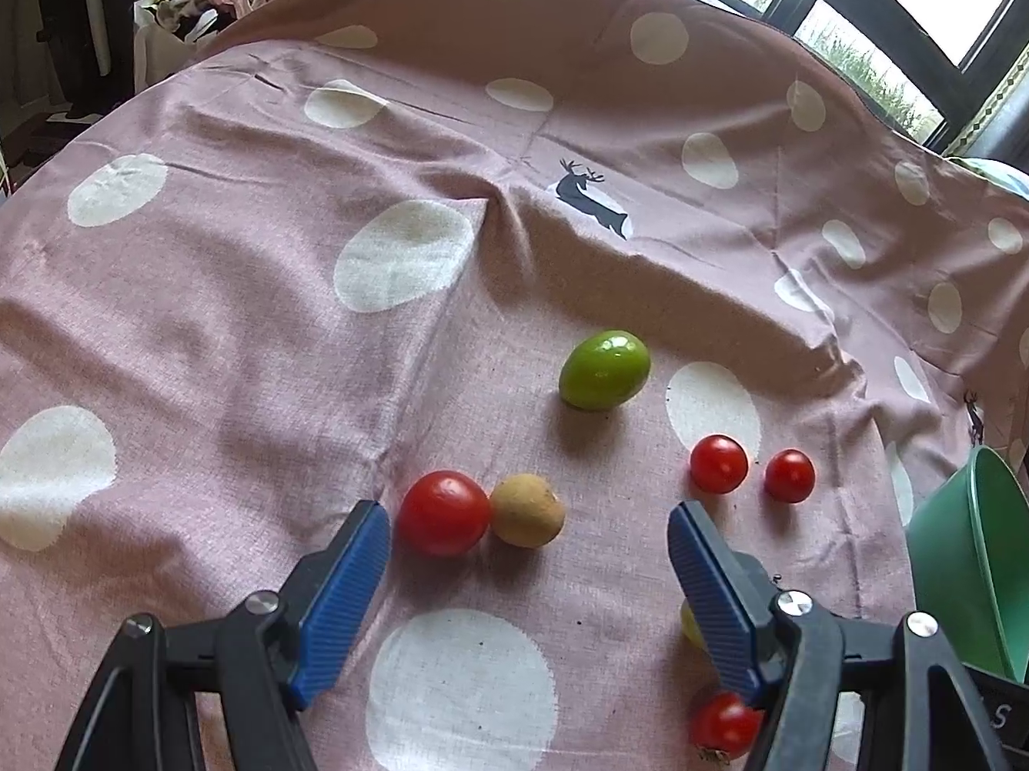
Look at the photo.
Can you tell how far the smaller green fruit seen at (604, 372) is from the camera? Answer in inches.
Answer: Roughly 7.8 in.
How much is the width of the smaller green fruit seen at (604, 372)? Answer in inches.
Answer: Something like 1.7 in.
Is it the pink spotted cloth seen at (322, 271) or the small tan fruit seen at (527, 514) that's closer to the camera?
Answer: The small tan fruit is nearer.
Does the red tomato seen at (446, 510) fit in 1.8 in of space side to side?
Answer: Yes.
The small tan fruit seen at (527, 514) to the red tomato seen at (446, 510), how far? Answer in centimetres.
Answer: I'd say 2.7 cm.
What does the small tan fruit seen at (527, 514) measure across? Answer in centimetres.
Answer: Close to 2.5 cm.
